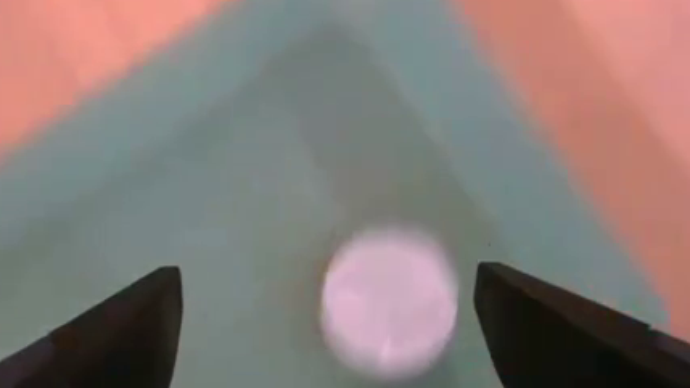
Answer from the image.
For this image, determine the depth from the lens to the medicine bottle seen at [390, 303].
Around 17.7 centimeters
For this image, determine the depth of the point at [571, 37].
Around 25.8 centimeters
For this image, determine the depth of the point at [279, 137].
Around 24.0 centimeters
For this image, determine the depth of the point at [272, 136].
Around 24.0 centimeters
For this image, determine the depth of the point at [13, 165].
Around 22.8 centimeters
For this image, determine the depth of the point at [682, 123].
Around 26.1 centimeters
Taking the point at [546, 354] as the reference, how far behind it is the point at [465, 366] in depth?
Around 15.6 centimeters
